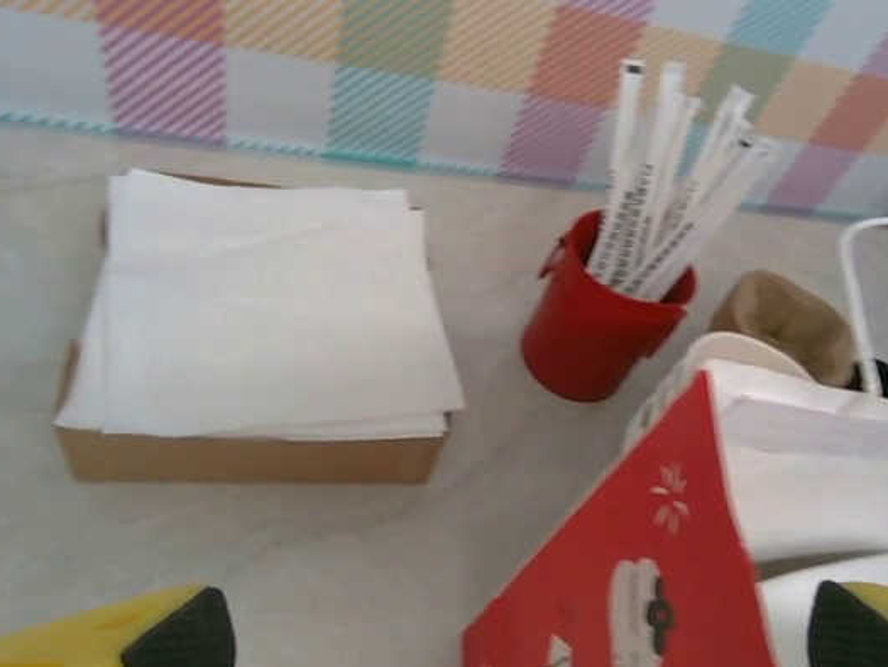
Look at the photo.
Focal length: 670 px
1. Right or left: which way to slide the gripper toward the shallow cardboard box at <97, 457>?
My answer: left.
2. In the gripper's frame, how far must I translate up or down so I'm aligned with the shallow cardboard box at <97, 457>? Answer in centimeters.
It's 12.6 cm down.
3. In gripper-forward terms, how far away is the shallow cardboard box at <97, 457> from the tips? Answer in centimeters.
Roughly 22.9 cm ahead of the tips.
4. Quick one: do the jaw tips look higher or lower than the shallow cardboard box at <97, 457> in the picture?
The jaw tips are lower in the picture.
